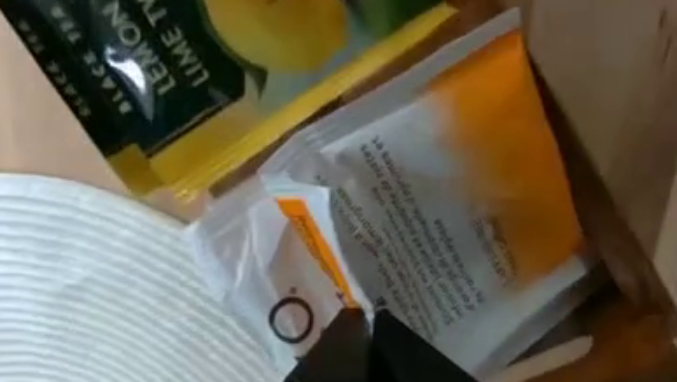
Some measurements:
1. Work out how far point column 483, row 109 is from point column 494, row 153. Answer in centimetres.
Somewhere around 1.0 centimetres.
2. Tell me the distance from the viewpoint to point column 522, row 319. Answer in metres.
Maybe 0.135 metres.
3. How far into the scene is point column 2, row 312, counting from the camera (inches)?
Estimated at 9.2 inches.
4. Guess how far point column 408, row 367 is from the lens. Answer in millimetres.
It's 79 millimetres away.
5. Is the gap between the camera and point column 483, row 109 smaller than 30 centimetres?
Yes
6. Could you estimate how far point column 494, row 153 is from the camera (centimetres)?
Depth: 12.8 centimetres.
